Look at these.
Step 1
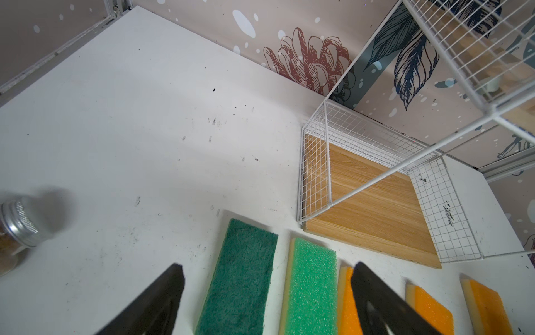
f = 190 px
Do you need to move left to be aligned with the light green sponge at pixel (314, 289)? No
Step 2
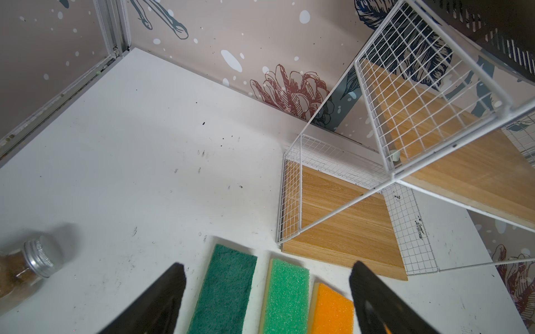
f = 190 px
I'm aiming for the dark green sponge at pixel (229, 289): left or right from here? Left
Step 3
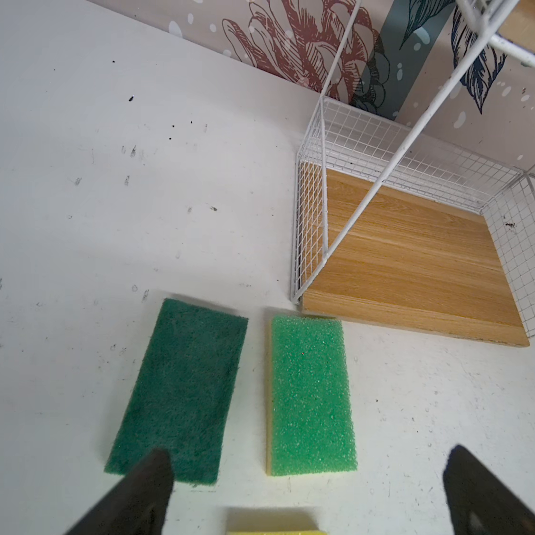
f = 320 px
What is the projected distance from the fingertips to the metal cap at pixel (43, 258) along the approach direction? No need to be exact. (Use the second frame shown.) 8 centimeters
